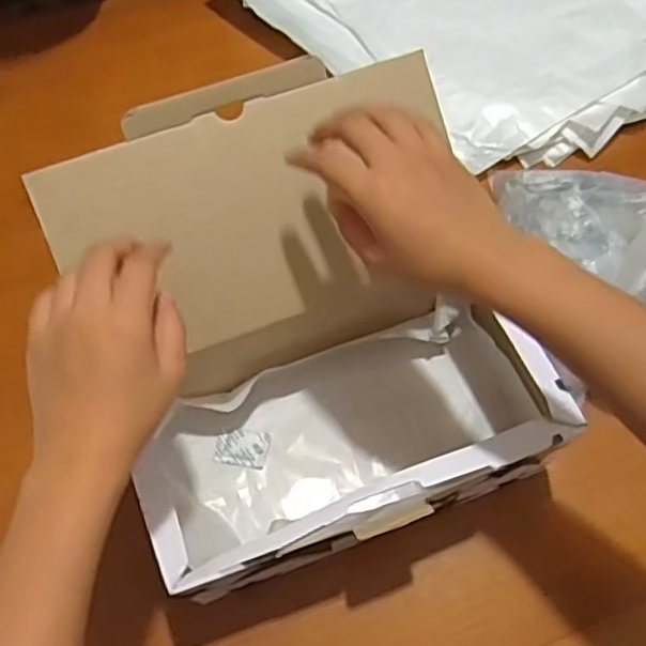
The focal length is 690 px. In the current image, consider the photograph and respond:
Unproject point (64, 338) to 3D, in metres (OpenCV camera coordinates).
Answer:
(-0.131, 0.008, 0.349)

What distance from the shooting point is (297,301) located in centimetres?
48.2

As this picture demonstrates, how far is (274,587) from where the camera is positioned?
505 millimetres

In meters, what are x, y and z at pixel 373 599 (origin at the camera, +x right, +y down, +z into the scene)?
(0.037, 0.199, 0.496)

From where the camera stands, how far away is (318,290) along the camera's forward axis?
0.484 m

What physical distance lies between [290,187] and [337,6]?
1.087 ft

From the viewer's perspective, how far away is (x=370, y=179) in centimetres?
36.4

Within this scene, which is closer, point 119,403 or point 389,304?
point 119,403

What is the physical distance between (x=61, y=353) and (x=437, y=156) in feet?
0.754

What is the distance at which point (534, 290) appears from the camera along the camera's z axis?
35.1cm

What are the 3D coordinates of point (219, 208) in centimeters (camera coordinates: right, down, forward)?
(-7.0, -7.8, 46.9)

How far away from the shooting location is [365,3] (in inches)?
27.98

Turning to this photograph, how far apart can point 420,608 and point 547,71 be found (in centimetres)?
49.4

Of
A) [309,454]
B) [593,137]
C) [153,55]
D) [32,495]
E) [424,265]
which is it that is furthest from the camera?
[153,55]

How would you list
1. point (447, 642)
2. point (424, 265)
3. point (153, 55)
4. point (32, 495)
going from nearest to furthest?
point (32, 495) → point (424, 265) → point (447, 642) → point (153, 55)

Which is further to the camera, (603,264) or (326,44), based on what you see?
(326,44)

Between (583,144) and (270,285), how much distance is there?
349mm

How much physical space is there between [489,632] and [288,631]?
0.141 meters

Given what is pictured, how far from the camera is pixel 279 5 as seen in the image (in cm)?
69.1

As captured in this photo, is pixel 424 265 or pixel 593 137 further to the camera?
pixel 593 137

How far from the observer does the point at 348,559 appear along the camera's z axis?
52.1cm

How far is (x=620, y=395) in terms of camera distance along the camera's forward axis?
13.24 inches
